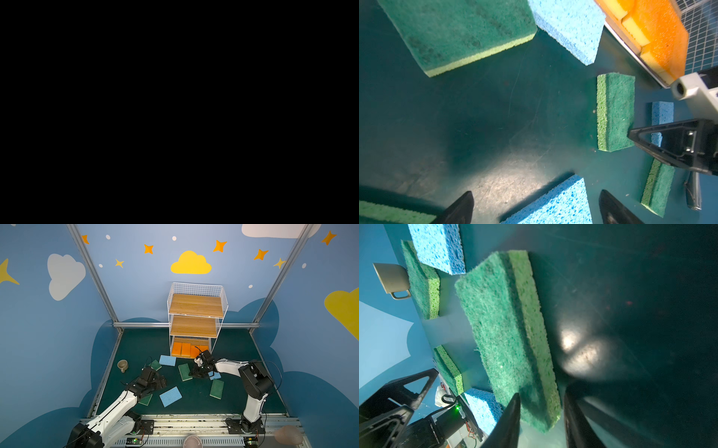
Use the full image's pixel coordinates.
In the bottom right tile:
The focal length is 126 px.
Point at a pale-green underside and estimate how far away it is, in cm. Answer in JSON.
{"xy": [503, 325], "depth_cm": 7.9}
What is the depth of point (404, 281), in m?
0.326
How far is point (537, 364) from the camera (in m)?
0.076
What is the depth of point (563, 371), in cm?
9.1
